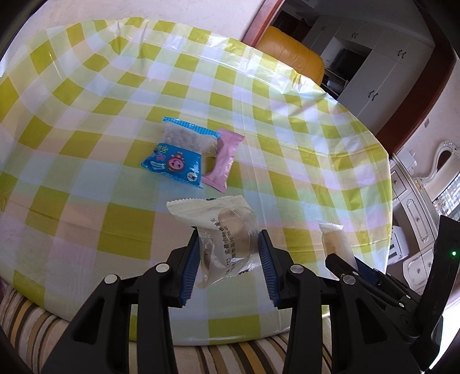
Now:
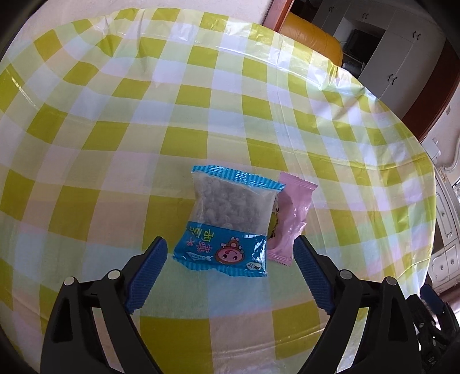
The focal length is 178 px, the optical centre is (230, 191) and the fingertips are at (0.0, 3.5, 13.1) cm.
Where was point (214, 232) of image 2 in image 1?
[168, 147]
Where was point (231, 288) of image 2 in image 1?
[176, 194]
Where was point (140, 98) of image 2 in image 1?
[136, 87]
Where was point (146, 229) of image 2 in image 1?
[128, 155]
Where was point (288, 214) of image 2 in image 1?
[220, 152]
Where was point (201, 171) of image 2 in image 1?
[168, 120]
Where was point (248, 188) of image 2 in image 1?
[195, 132]
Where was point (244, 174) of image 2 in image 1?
[194, 126]
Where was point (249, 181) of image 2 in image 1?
[197, 129]
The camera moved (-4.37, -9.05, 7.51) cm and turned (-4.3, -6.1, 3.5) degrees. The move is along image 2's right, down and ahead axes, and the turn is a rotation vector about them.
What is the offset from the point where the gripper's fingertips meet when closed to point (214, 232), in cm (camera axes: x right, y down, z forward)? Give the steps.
In image 1: (168, 147)
Lens distortion: small
Without the rotation = (168, 147) rotated by (4.3, 6.1, -3.5) degrees = (185, 137)
Shift in y = 137 - 232 = -95 px
Pixels from centre = 137 - 191 = -54 px
Depth = (focal length · move down - pixels from centre · move ahead) / shift = (178 · (-9.05) - (-54) · 7.51) / (-95) = (-1610.9 - (-405.54)) / (-95) = -1205.36 / (-95) = 12.7 cm
Right of the camera = (x - centre x) · depth / focal length = (214 - 230) · 12.7 / 178 = -1.1 cm
Down from the camera = (y - centre y) · depth / focal length = (232 - 191) · 12.7 / 178 = 2.9 cm
Offset = (right, down, depth) - fingertips = (-1.1, 2.9, 12.7) - (0.0, 3.5, 13.1) = (-1.1, -0.6, -0.4) cm
If I closed now, would that point be between the fingertips? yes
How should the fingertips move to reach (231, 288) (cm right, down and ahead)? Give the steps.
In image 1: (176, 194)
Lens distortion: too large to triangulate
Depth by eye ≈ 13.6 cm
Right of the camera ≈ 0.1 cm
Down from the camera ≈ 8.3 cm
Offset = (right, down, depth) - fingertips = (0.1, 8.3, 13.6) - (0.0, 3.5, 13.1) = (0.1, 4.8, 0.5) cm
If I closed now, would that point be between the fingertips? no
